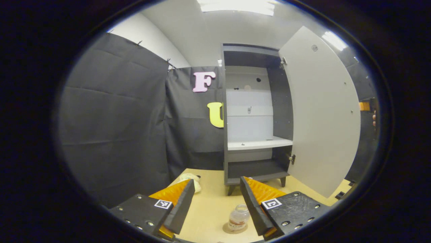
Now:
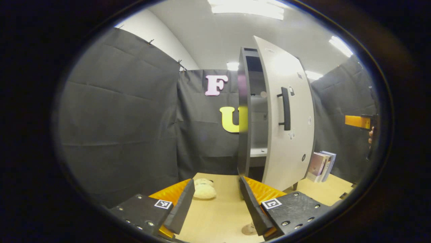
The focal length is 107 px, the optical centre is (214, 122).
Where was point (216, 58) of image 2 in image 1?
[206, 55]
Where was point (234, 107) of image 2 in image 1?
[221, 102]
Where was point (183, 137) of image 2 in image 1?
[172, 134]
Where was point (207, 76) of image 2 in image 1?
[195, 73]
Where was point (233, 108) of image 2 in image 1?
[220, 104]
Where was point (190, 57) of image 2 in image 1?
[180, 55]
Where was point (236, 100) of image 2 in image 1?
[222, 96]
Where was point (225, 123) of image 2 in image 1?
[213, 118]
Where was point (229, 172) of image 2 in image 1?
[217, 167]
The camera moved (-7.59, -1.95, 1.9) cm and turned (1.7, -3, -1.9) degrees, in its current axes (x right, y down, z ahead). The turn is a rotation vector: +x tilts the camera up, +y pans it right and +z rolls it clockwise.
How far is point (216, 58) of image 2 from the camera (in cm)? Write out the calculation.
Match in image 1: (206, 55)
Lens distortion: too large to triangulate
Estimated depth ≈ 271.1 cm
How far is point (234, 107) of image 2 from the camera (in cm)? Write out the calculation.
Match in image 1: (221, 102)
Lens distortion: small
Without the rotation = (221, 102) rotated by (-1.7, 3, 1.9) degrees = (227, 106)
Disparity in x = 227 - 234 = -7 px, too small to triangulate
Estimated depth ≈ 124.2 cm
